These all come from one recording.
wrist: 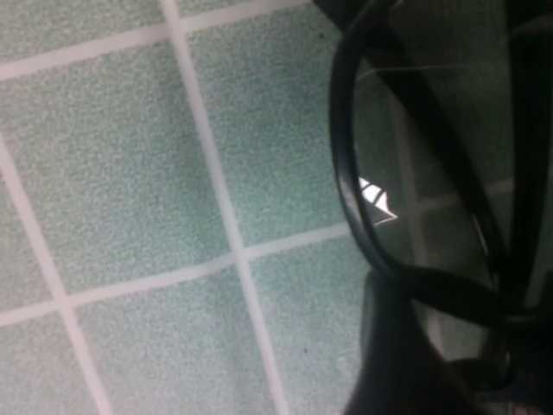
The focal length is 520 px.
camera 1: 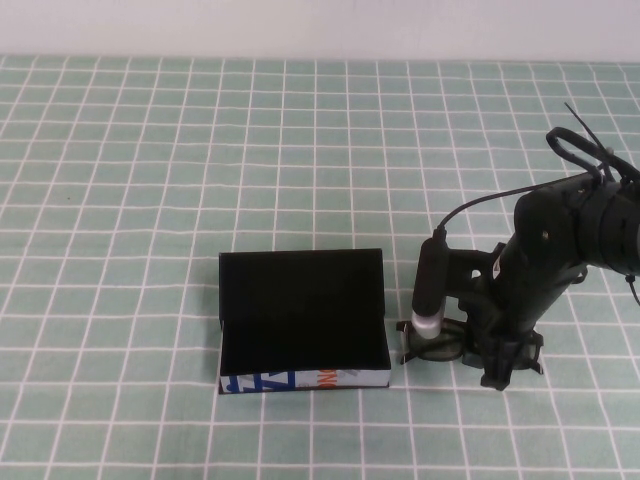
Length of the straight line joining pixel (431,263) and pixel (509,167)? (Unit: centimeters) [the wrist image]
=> 2.6
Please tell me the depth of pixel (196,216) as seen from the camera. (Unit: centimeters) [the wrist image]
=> 11.3
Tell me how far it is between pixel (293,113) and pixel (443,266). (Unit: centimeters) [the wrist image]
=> 4.8
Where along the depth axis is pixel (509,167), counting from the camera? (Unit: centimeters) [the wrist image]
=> 11.1
